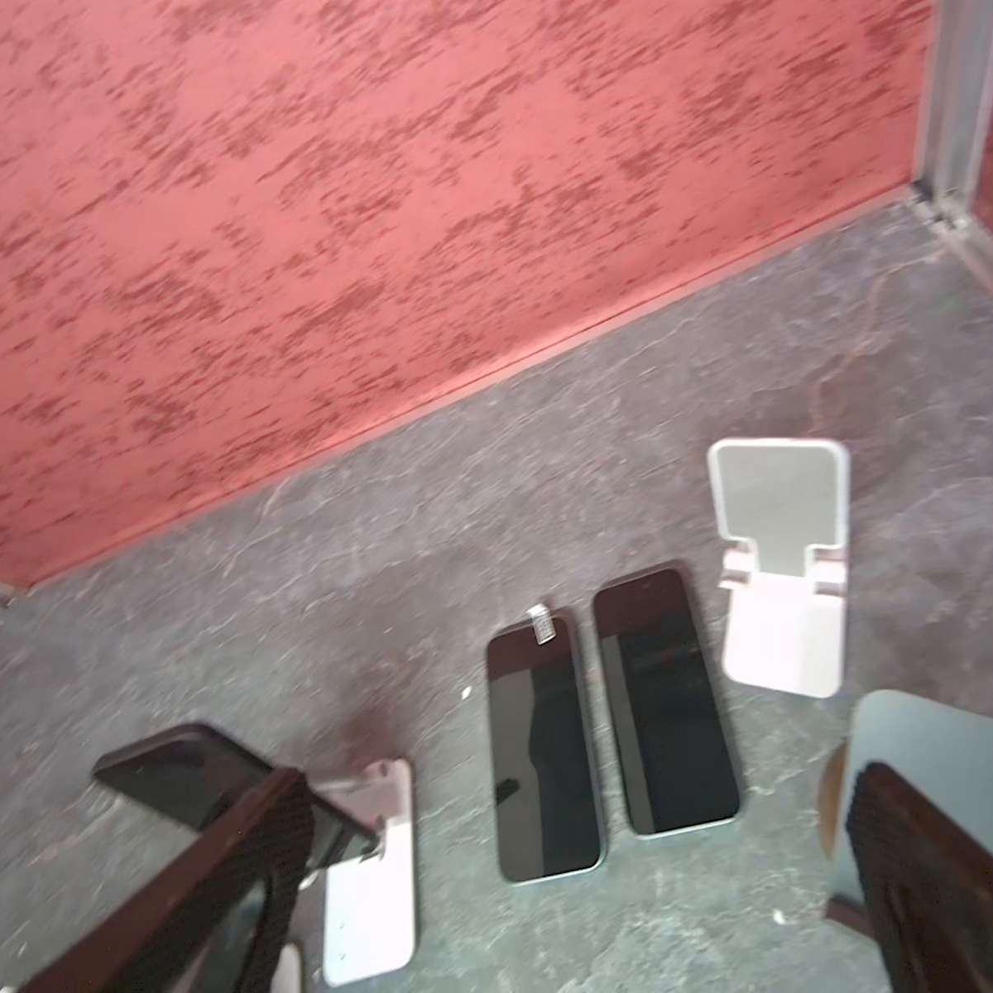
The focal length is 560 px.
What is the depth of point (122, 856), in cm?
46.2
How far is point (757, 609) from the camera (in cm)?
35.5
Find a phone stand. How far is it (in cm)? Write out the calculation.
Pixel: (783, 487)
Opposite edges: (722, 568), (846, 568)
Span in the image = 846 − 722 = 124 px
True span ≈ 6.8 cm
Depth = focal length × true span ÷ span in the image = 560 × 6.8 ÷ 124 = 30.7 cm
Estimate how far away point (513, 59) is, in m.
0.39
